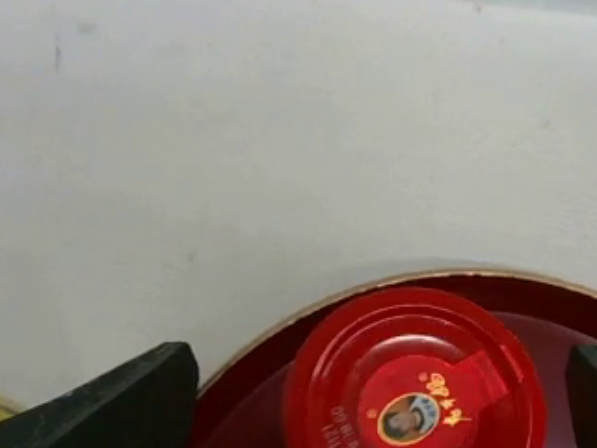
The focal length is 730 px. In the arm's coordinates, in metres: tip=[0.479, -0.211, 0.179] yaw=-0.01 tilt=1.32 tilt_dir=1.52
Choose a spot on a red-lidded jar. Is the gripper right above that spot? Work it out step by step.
Red-lidded jar: at (415, 421)
Where the gripper would land: (362, 402)
Error right in the image ≈ 0.013 m
Error up in the image ≈ -0.004 m
Image right, in the arm's axes = (cos(yaw), sin(yaw)) = (cos(-0.01), sin(-0.01)) = (1.000, -0.010)
Image up, in the arm's axes = (-sin(yaw), cos(yaw)) = (0.010, 1.000)
Move = error right × image right + error up × image up = 0.013 × (1.000, -0.010) + (-0.004) × (0.010, 1.000) = (0.013, -0.004) m
New position = tip + move = (0.479, -0.211) + (0.013, -0.004) = (0.492, -0.215) m
Distance to move = √(0.013² + (-0.004)²) = 0.014 m
Lined up (within 0.02 m)? 0.014 < 0.02, so yes
